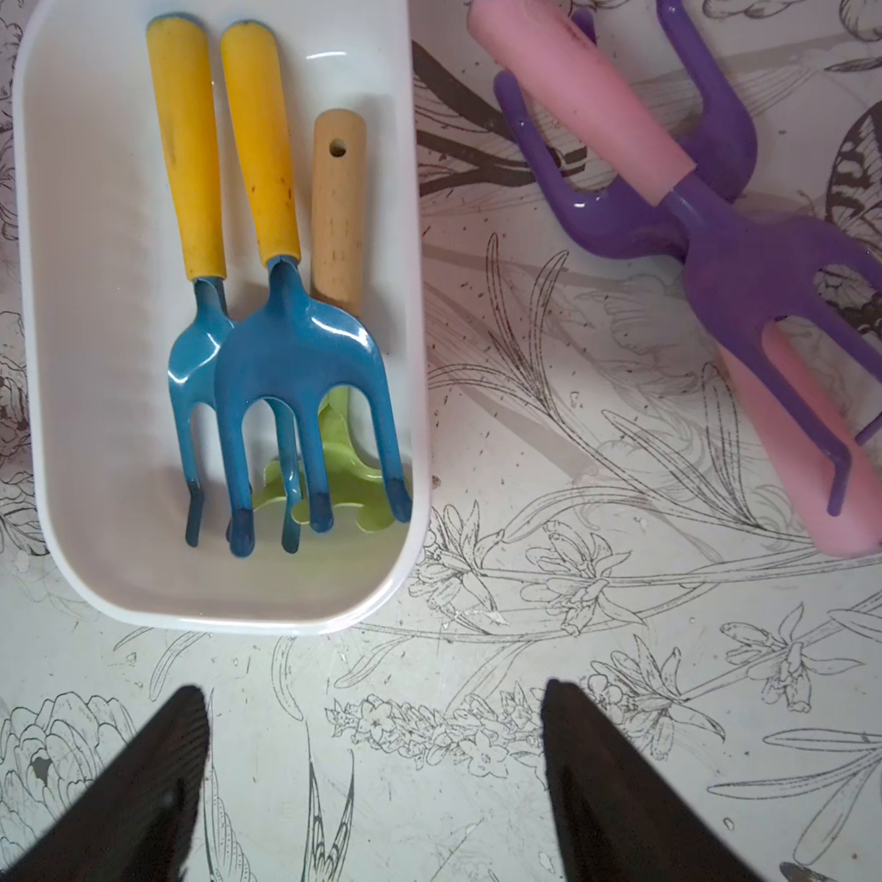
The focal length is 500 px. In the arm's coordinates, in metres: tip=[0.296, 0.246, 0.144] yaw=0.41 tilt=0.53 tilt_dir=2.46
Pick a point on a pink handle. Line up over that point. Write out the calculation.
Pink handle: pixel (527, 31)
Where the gripper would land: (455, 554)
Offset right in the image ≈ 0.029 m
Offset up in the image ≈ 0.187 m
Image right, in the arm's axes = (cos(yaw), sin(yaw)) = (cos(0.41), sin(0.41)) = (0.917, 0.399)
Image up, in the arm's axes = (-sin(yaw), cos(yaw)) = (-0.399, 0.917)
Move = offset right × image right + offset up × image up = 0.029 × (0.917, 0.399) + 0.187 × (-0.399, 0.917) = (-0.048, 0.183) m
Target = tip + move = (0.296, 0.246) + (-0.048, 0.183) = (0.248, 0.429) m
Distance to move = √((-0.048)² + 0.183²) = 0.189 m
Lined up already (within 0.02 m)? 0.189 ≥ 0.02, so no
